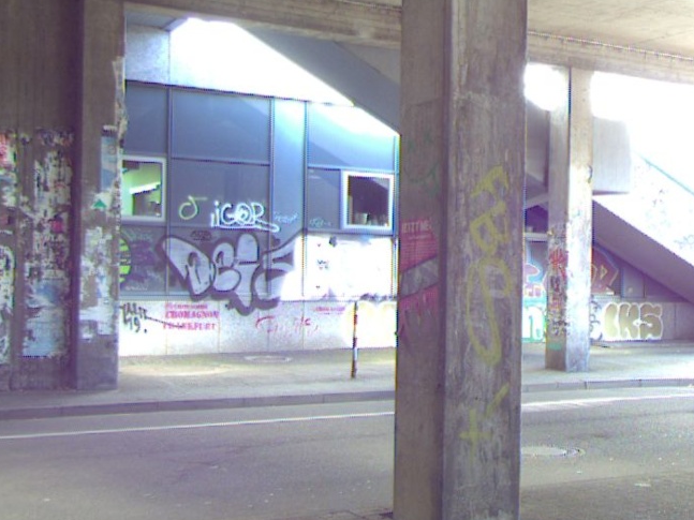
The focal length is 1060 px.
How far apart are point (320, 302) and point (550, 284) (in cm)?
420

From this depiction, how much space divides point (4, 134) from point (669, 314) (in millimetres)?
14158

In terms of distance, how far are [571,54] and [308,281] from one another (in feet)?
18.5

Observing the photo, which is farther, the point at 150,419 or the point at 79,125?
the point at 79,125

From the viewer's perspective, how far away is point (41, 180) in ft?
41.2

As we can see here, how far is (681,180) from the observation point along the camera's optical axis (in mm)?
19162

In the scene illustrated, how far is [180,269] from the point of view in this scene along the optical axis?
55.3 feet

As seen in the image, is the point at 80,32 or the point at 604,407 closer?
the point at 604,407

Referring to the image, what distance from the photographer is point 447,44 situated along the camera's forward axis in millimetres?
5193

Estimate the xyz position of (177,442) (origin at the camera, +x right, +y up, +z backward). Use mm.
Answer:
(-1385, -1455, -8914)

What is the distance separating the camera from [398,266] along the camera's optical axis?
552cm

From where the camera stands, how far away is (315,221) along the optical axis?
58.6 ft

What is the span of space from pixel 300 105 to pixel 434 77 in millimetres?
12700

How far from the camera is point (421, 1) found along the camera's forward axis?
5294 millimetres

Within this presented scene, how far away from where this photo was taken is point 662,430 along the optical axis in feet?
30.9

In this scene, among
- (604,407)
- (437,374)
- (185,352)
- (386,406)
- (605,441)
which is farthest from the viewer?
(185,352)

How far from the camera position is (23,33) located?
12.5 meters

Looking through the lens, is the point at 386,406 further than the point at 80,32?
No

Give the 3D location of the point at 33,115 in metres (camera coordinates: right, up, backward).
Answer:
(-3.56, 1.60, -12.54)

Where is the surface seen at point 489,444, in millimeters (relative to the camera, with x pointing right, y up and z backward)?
(1179, -1443, -8524)

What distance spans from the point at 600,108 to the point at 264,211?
570 centimetres

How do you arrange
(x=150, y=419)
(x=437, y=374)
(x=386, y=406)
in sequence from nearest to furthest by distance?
(x=437, y=374) → (x=386, y=406) → (x=150, y=419)

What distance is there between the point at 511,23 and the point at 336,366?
980 cm
